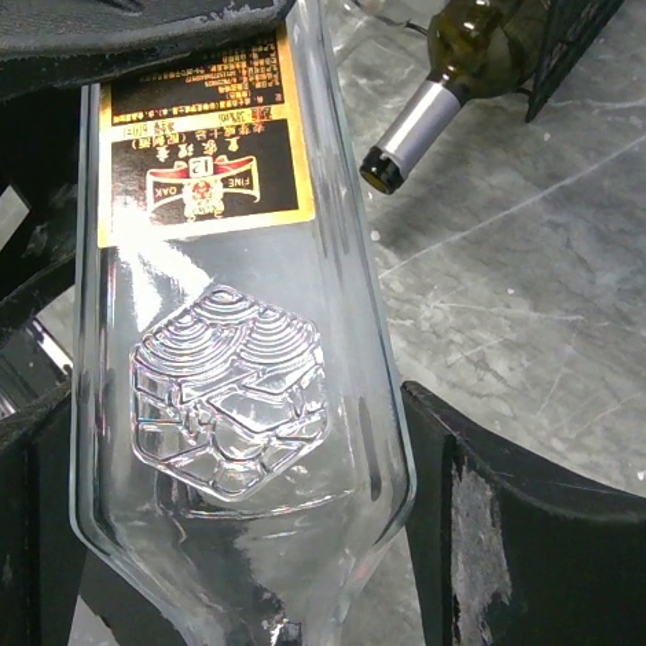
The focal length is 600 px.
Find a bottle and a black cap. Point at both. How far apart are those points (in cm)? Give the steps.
Bottle: pixel (241, 477), depth ≈ 10.9 cm
Black cap: pixel (378, 168), depth ≈ 36.7 cm
Gap in the image plane ≈ 13.8 cm
Depth gap = 36.7 - 10.9 = 25.8 cm
Straight-line distance = sqrt(gap in the image plane^2 + depth gap^2) = sqrt(13.8^2 + 25.8^2) = 29.3 cm
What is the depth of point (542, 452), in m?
0.372
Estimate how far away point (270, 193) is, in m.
0.127
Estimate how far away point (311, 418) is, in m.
0.112
